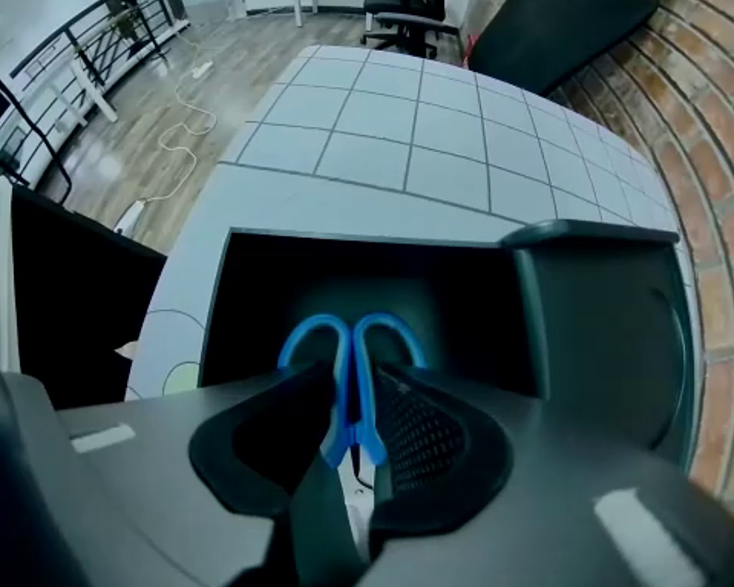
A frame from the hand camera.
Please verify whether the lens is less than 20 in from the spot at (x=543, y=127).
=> yes
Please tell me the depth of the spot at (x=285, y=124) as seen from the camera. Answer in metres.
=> around 0.159 m
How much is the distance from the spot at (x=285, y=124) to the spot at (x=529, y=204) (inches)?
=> around 8.6 in
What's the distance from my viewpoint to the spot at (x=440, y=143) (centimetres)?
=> around 16.5 cm
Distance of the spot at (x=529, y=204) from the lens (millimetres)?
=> around 160 mm
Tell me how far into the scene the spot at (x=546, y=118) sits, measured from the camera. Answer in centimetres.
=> around 18.8 cm
